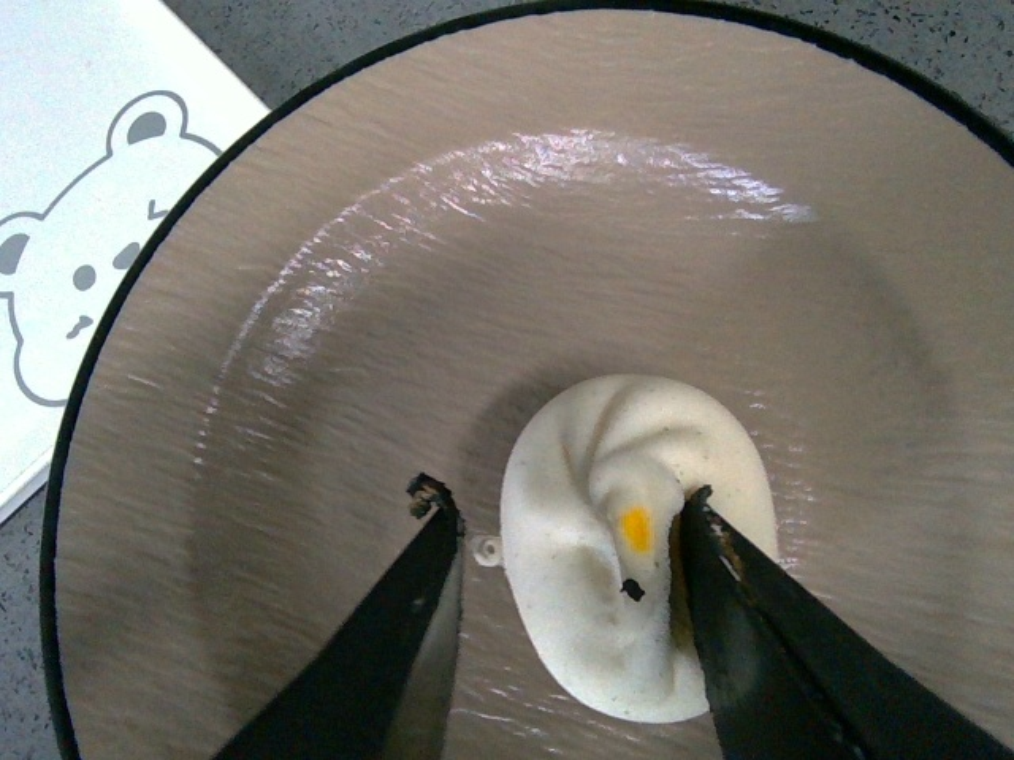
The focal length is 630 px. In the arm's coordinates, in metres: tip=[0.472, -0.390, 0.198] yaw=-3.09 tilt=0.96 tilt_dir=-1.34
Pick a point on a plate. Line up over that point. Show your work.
Plate: pixel (526, 205)
Going straight down, the gripper lands at: (561, 522)
Error right in the picture ≈ -0.011 m
Error up in the picture ≈ 0.085 m
Picture right, in the arm's axes = (cos(yaw), sin(yaw)) = (cos(-3.09), sin(-3.09)) = (-0.999, -0.052)
Picture up, in the arm's axes = (-sin(yaw), cos(yaw)) = (0.052, -0.999)
Move = error right × picture right + error up × picture up = -0.011 × (-0.999, -0.052) + 0.085 × (0.052, -0.999) = (0.015, -0.084) m
Goal = tip + move = (0.472, -0.390) + (0.015, -0.084) = (0.487, -0.474) m
Distance to move = √(0.015² + (-0.084)²) = 0.085 m
Lined up to begin with (within 0.02 m)? 0.085 ≥ 0.02, so no
